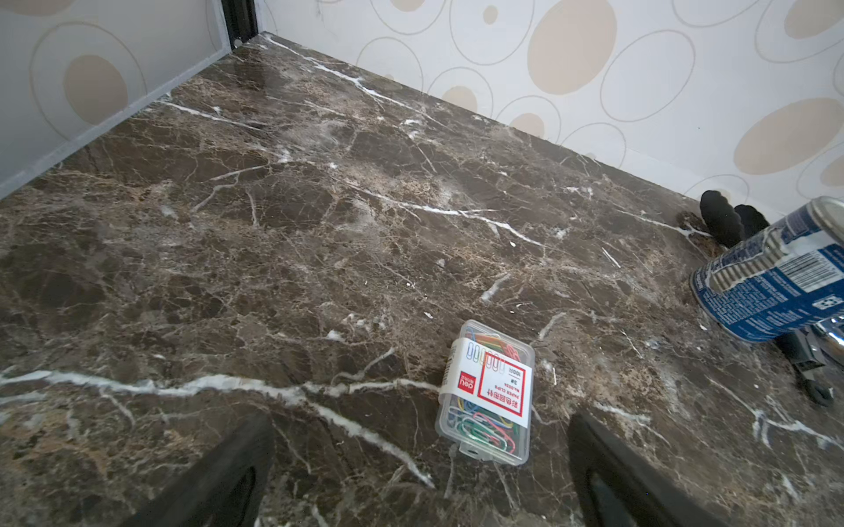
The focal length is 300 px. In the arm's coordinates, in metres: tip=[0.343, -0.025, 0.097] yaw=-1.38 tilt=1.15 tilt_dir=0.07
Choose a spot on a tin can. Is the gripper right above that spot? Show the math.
Tin can: pixel (748, 299)
Where the gripper would land: (375, 463)
Offset right in the image ≈ 0.335 m
Offset up in the image ≈ 0.128 m
Image right, in the arm's axes = (cos(yaw), sin(yaw)) = (cos(-1.38), sin(-1.38)) = (0.190, -0.982)
Image up, in the arm's axes = (-sin(yaw), cos(yaw)) = (0.982, 0.190)
Move = offset right · image right + offset up · image up = 0.335 · (0.190, -0.982) + 0.128 · (0.982, 0.190) = (0.189, -0.305) m
Goal = tip + move = (0.343, -0.025) + (0.189, -0.305) = (0.532, -0.330) m
Length of the move = √(0.189² + (-0.305)²) = 0.359 m
Lined up (within 0.02 m)? 0.359 ≥ 0.02, so no
